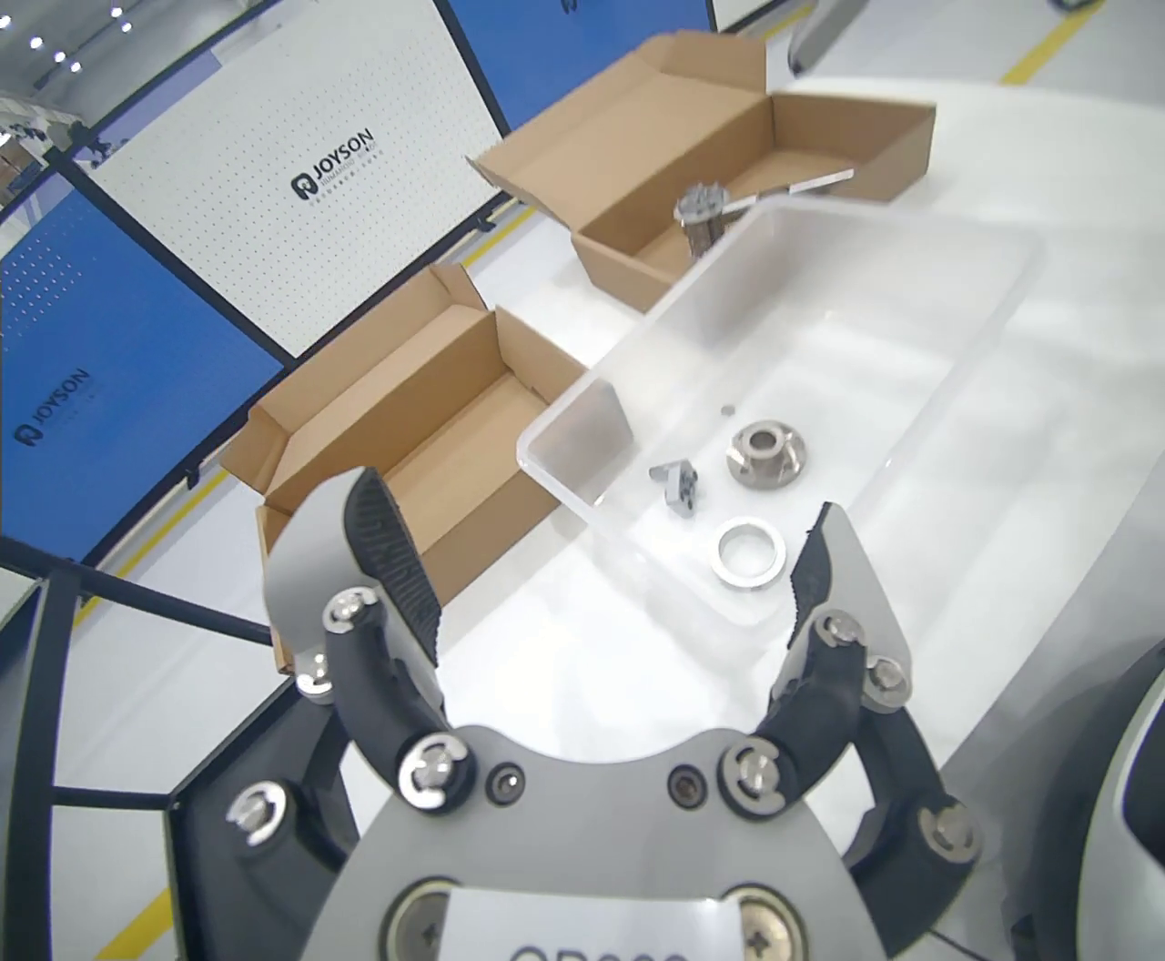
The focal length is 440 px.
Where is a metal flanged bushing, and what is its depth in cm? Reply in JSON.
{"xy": [766, 455], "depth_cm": 30.1}
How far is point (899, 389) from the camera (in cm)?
30.9
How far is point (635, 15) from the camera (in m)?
1.85
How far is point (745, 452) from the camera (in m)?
0.31
